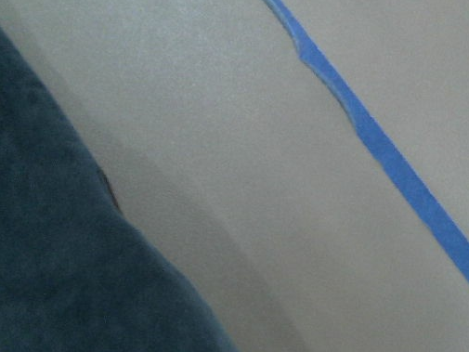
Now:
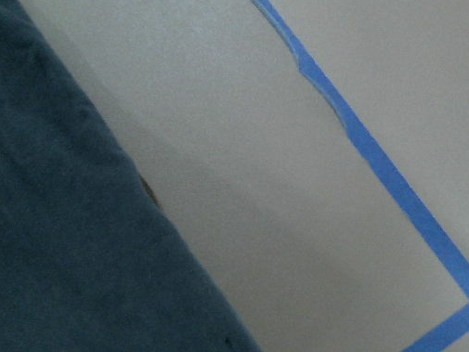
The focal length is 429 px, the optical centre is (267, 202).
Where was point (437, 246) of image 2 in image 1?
[464, 263]
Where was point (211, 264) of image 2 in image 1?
[194, 285]
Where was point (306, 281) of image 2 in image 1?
[309, 306]
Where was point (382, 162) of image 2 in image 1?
[397, 164]
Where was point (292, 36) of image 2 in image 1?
[291, 19]
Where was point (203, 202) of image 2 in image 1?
[185, 210]
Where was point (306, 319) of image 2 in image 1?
[309, 351]
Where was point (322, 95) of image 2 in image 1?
[326, 86]
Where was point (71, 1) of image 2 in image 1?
out of view
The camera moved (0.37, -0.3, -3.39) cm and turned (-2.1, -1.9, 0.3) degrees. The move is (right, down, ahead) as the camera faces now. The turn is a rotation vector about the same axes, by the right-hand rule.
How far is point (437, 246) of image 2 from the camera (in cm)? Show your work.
In image 1: (464, 263)
Lens distortion: small
Corrected for the turn = (464, 263) rotated by (2.1, 1.9, -0.3) degrees = (481, 247)
Disparity in x = 481 - 437 = 44 px
Pixels from centre = 481 - 267 = 214 px
Depth = (focal length * move right - pixels from centre * move ahead) / disparity = (429 * 0.37 - 214 * (-3.39)) / 44 = (158.73 - (-725.46)) / 44 = 884.19 / 44 = 20.1 cm
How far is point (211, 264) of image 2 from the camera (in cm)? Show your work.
In image 1: (194, 285)
Lens distortion: small
Corrected for the turn = (194, 285) rotated by (2.1, 1.9, -0.3) degrees = (209, 269)
Disparity in y = 269 - 264 = 5 px, too small to triangulate
Estimated depth ~ 20.9 cm
